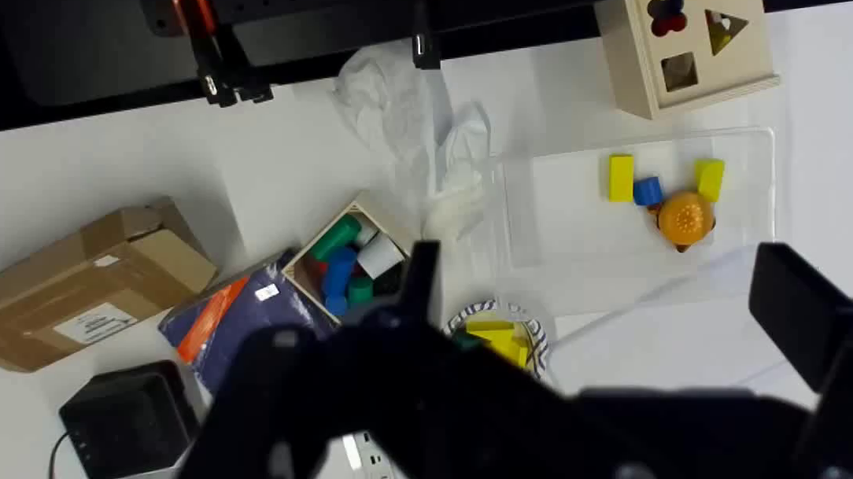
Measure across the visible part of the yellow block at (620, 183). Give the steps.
True size ~ 6.1 cm
Endpoints: (620, 155), (620, 201)
Size in pixels = 201 - 155 = 46 px
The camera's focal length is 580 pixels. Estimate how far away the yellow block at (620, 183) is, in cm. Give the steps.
Distance from the camera = focal length * true size / size in pixels = 580 * 6.1 / 46 = 76.9 cm
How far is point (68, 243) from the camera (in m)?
0.679
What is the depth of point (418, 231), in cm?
76.5
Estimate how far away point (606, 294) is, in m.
0.801
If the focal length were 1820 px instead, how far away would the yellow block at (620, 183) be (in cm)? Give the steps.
Distance from the camera = focal length * true size / size in pixels = 1820 * 6.1 / 46 = 241.3 cm
